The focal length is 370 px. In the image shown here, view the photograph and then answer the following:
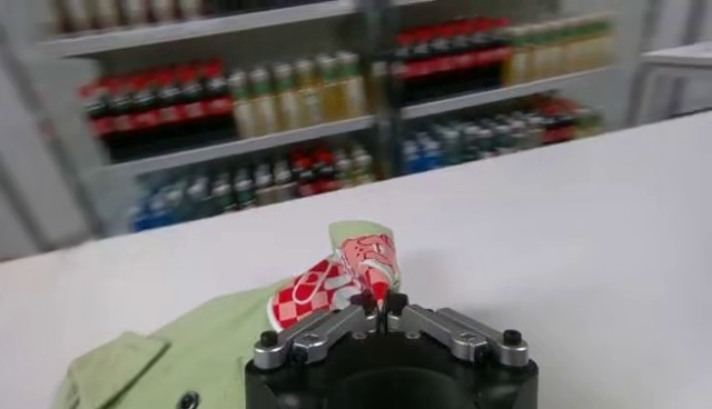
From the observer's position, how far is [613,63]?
138.6 centimetres

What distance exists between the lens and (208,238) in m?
0.50

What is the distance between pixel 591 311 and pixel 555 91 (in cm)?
160.2

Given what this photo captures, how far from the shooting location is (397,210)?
19.91 inches

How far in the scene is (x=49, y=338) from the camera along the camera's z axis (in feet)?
1.20

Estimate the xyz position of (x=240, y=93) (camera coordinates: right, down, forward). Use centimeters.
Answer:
(-36.4, -36.7, 115.4)

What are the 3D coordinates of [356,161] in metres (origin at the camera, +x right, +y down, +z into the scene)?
(0.001, -0.178, 1.343)

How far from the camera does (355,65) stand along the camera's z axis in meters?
1.22

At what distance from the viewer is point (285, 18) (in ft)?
3.56

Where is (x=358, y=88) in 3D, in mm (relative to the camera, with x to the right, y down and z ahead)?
(8, -409, 1229)

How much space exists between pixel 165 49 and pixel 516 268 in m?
1.42

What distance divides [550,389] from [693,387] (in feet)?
0.31

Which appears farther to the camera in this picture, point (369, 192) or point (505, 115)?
point (505, 115)

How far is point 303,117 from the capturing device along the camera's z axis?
1228 mm

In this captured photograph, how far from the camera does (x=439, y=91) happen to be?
1.31m

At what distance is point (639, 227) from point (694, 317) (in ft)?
0.45

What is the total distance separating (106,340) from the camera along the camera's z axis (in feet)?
1.16

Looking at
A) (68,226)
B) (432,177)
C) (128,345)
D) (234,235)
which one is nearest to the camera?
(128,345)

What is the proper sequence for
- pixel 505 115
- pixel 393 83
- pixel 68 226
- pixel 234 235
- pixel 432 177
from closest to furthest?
pixel 234 235 < pixel 432 177 < pixel 393 83 < pixel 505 115 < pixel 68 226

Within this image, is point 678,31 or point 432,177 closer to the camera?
point 432,177

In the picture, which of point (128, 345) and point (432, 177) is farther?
point (432, 177)

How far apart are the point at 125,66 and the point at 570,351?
5.119 ft
